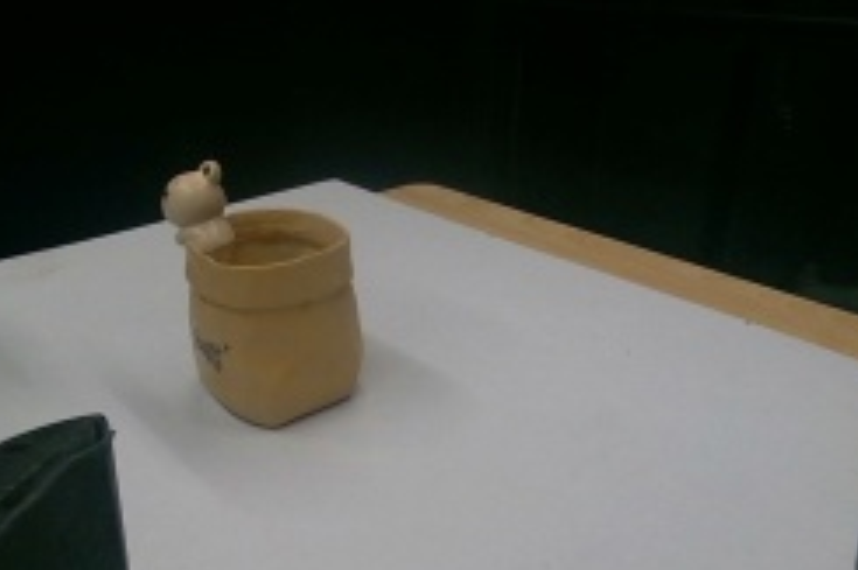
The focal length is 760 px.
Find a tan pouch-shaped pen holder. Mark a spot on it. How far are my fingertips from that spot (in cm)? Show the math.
Where the fingertips would meet: at (478, 446), depth ≈ 11.2 cm
Tan pouch-shaped pen holder: at (274, 305), depth ≈ 30.9 cm
Ahead = object depth − fingertip depth = 30.9 − 11.2 = 19.7 cm
Right of the fingertips ≈ -6.7 cm
Down from the fingertips ≈ -4.3 cm
Total distance = √(ahead² + right² + down²) = √(19.7² + (-6.7)² + (-4.3)²) = 21.2 cm
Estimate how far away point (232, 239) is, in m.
0.342
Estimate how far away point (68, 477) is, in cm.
7.6
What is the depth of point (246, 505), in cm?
29.3
